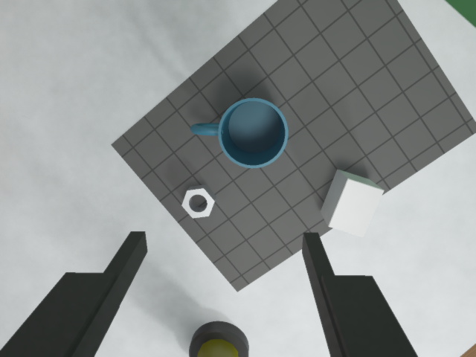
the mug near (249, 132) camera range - 16.5 inches
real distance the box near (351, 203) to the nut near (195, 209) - 7.8 inches
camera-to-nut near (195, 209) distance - 17.3 inches
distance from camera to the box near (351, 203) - 15.0 inches
